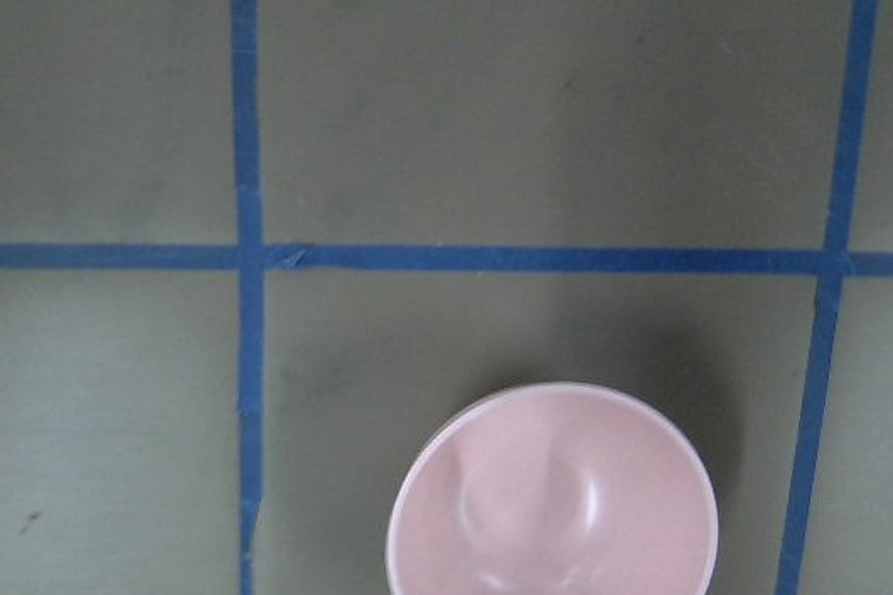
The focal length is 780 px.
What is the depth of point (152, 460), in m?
0.326
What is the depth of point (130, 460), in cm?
32.6
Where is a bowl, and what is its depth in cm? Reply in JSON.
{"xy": [553, 533], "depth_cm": 32.8}
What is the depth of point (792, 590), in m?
0.344
